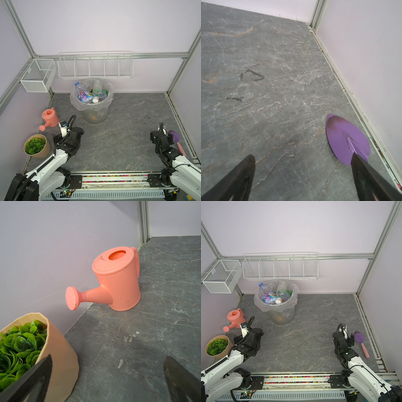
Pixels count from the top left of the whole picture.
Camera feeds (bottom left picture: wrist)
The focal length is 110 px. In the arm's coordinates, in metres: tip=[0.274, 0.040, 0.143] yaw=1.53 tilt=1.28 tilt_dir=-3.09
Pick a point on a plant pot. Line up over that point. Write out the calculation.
Plant pot: at (62, 357)
Spot straight below the gripper: (128, 394)
Error right in the image ≈ -0.090 m
Error up in the image ≈ 0.038 m
Image right, in the arm's axes = (cos(yaw), sin(yaw)) = (cos(1.53), sin(1.53)) = (0.041, 0.999)
Image up, in the arm's axes = (-sin(yaw), cos(yaw)) = (-0.999, 0.041)
Move = error right * image right + error up * image up = -0.090 * (0.041, 0.999) + 0.038 * (-0.999, 0.041) = (-0.042, -0.088) m
New position = tip + move = (0.274, 0.040) + (-0.042, -0.088) = (0.232, -0.048) m
Length of the move = sqrt((-0.042)^2 + (-0.088)^2) = 0.098 m
Lined up before moving (within 0.02 m)? 0.098 >= 0.02, so no
